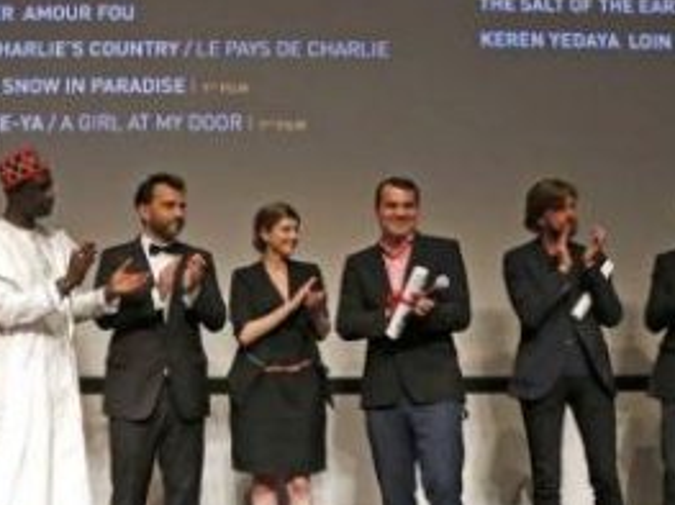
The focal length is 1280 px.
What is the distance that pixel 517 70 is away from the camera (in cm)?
501

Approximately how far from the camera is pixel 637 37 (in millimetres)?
5052

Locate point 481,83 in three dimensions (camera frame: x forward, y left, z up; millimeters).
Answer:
(4989, -563, 664)

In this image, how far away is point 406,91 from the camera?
4967 millimetres

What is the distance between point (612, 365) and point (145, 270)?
175 cm

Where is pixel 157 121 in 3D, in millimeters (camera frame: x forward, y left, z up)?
(4903, 696, 507)

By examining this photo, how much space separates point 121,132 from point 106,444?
1206 mm

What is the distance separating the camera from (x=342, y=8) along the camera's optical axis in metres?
4.99

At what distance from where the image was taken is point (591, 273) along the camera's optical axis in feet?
14.0

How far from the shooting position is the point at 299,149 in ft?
16.2

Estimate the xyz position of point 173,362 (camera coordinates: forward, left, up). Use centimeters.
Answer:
(431, 55, -37)

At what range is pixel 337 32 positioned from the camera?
16.3 ft

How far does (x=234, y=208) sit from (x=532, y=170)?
3.82 feet

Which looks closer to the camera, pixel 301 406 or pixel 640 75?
pixel 301 406

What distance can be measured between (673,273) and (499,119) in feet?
3.20

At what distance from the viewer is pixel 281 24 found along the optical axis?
4981 mm

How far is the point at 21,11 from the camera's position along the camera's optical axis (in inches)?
194

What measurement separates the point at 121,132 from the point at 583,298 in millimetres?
1867

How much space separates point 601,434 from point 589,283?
0.50 meters
